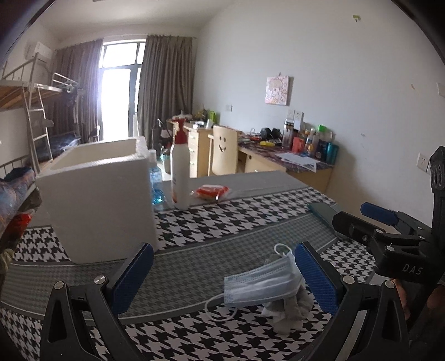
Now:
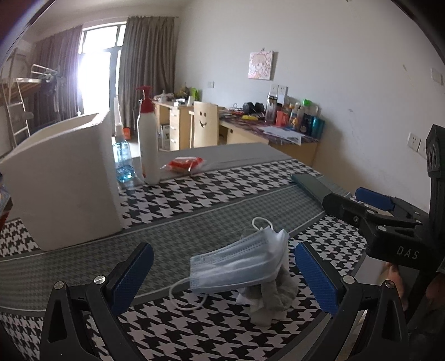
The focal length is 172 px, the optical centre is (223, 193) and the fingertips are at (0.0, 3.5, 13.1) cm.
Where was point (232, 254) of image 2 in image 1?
[262, 274]
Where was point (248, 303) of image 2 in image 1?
[272, 315]
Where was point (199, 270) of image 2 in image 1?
[232, 288]
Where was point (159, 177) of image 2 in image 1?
[189, 203]
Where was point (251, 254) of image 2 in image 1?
[278, 275]
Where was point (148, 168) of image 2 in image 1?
[180, 195]
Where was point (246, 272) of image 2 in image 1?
[273, 289]
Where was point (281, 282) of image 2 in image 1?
[300, 298]
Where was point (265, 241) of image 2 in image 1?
[290, 264]
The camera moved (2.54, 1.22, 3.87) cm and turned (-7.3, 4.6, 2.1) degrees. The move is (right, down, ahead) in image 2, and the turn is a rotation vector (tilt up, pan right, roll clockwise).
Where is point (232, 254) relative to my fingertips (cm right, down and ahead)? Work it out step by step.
Same point in image 1: (262, 274)
Lens distortion: too large to triangulate
Depth ≈ 16.1 cm
Right of the camera ≈ 0.9 cm
Down from the camera ≈ 5.9 cm
Offset = (right, down, depth) − fingertips = (0.9, 5.9, 16.1) − (0.0, 3.5, 13.1) = (0.9, 2.4, 3.0) cm
Between the fingers? no
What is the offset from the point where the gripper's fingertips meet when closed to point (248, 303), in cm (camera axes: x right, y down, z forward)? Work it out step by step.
Same point in image 1: (272, 315)
Lens distortion: too large to triangulate
Depth ≈ 14.8 cm
Right of the camera ≈ 2.5 cm
Down from the camera ≈ 11.2 cm
Offset = (right, down, depth) − fingertips = (2.5, 11.2, 14.8) − (0.0, 3.5, 13.1) = (2.5, 7.7, 1.7) cm
Between the fingers? no
